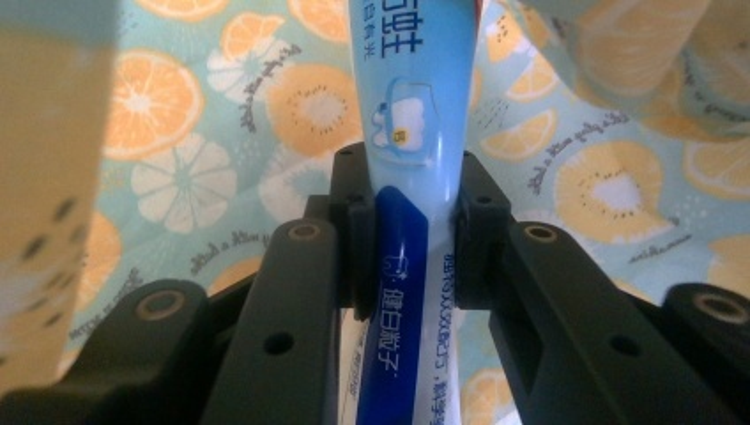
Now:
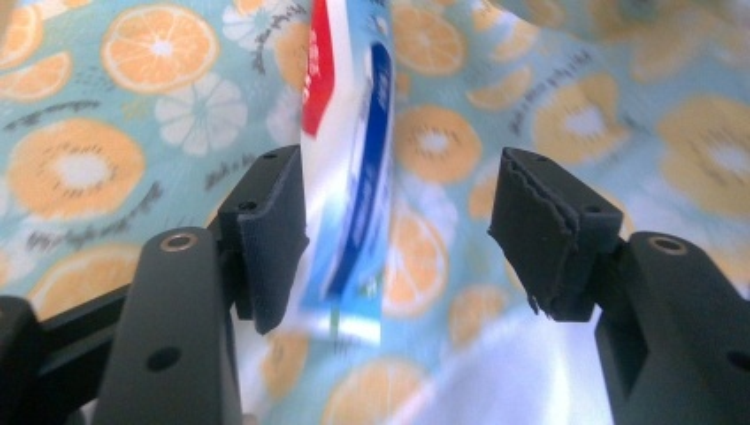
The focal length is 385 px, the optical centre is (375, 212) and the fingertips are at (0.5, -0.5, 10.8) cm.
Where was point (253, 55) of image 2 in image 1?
[242, 110]
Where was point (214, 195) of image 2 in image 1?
[205, 277]
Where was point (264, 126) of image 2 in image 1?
[256, 196]
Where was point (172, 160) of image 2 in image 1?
[152, 241]
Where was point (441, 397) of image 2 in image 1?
out of view
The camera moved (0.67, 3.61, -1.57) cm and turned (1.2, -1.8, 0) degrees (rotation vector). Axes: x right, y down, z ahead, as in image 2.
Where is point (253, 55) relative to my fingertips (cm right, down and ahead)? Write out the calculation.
Same point in image 1: (242, 110)
Lens distortion: small
With the camera's turn undone = (242, 110) rotated by (-1.2, 1.8, 0) degrees = (256, 120)
Shift in y = 120 − 55 = 65 px
Pixels from centre = 120 − 212 = -92 px
Depth = (focal length × move down − pixels from centre × move ahead) / shift = (385 × 3.61 − (-92) × (-1.57)) / 65 = (1389.85 − 144.44) / 65 = 1245.41 / 65 = 19.2 cm
Right of the camera = (x − centre x) × depth / focal length = (253 − 375) × 19.2 / 385 = -6.1 cm
Down from the camera = (y − centre y) × depth / focal length = (55 − 212) × 19.2 / 385 = -7.8 cm
From the fingertips = (right, down, depth) − fingertips = (-6.1, -7.8, 19.2) − (0.5, -0.5, 10.8) = (-6.6, -7.3, 8.4) cm
Between the fingers? no
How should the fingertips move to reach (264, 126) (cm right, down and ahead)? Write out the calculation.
Same point in image 1: (256, 196)
Lens distortion: small
With the camera's turn undone = (256, 196) rotated by (-1.2, 1.8, 0) degrees = (269, 204)
Shift in y = 204 − 126 = 78 px
Pixels from centre = 204 − 212 = -8 px
Depth = (focal length × move down − pixels from centre × move ahead) / shift = (385 × 3.61 − (-8) × (-1.57)) / 78 = (1389.85 − 12.56) / 78 = 1377.29 / 78 = 17.7 cm
Right of the camera = (x − centre x) × depth / focal length = (264 − 375) × 17.7 / 385 = -5.1 cm
Down from the camera = (y − centre y) × depth / focal length = (126 − 212) × 17.7 / 385 = -4.0 cm
From the fingertips = (right, down, depth) − fingertips = (-5.1, -4.0, 17.7) − (0.5, -0.5, 10.8) = (-5.6, -3.5, 6.9) cm
Between the fingers? no
